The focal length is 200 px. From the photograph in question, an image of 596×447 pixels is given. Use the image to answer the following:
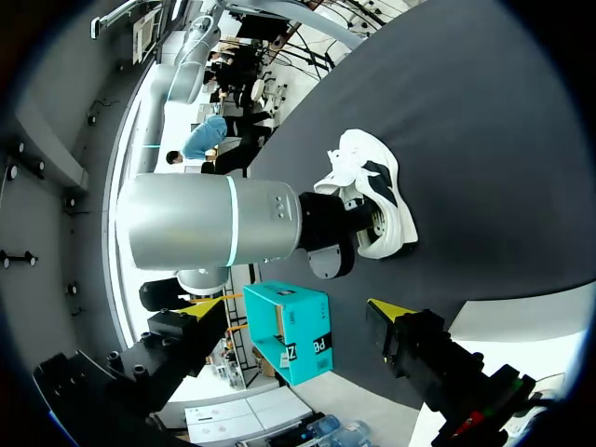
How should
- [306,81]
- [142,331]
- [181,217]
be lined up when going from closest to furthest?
[181,217] → [306,81] → [142,331]

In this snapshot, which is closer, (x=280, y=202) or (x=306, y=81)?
(x=280, y=202)

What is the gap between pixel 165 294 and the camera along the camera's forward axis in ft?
5.671

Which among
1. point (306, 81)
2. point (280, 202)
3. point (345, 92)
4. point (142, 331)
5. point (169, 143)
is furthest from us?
point (169, 143)

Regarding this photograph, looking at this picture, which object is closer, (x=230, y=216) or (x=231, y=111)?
(x=230, y=216)

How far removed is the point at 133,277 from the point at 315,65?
3607 millimetres

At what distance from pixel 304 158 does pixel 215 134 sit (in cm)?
212.3

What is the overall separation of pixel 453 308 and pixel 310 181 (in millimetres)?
530

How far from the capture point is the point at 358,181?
0.320 m

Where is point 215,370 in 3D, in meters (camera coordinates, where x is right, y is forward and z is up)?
(-1.453, 2.641, -2.556)

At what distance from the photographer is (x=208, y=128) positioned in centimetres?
211.4

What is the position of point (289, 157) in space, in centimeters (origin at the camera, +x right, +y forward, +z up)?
(-2.8, 72.6, 27.1)

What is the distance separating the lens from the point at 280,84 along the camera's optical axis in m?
2.443

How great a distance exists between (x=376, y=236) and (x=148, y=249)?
13.67 inches

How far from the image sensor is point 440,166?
0.885ft

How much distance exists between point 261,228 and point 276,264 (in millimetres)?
711

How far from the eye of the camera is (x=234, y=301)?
124.24 inches

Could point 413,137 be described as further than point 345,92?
No

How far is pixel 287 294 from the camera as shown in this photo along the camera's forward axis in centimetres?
60.6

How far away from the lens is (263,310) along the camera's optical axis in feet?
2.807

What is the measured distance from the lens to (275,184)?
8.18 inches

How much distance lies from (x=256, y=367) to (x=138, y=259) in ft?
13.373

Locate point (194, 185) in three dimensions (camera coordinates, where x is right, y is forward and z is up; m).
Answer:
(-0.091, 0.156, 0.038)
